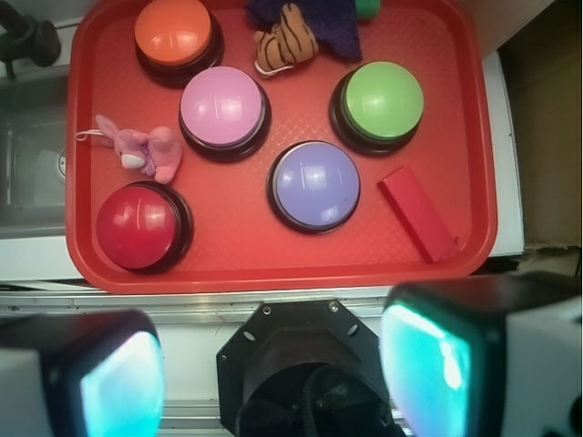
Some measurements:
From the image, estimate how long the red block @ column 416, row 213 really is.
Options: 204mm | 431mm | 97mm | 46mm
97mm
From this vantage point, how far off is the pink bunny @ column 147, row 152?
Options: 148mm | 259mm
259mm
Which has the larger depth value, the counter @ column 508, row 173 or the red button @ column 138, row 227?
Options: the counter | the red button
the counter
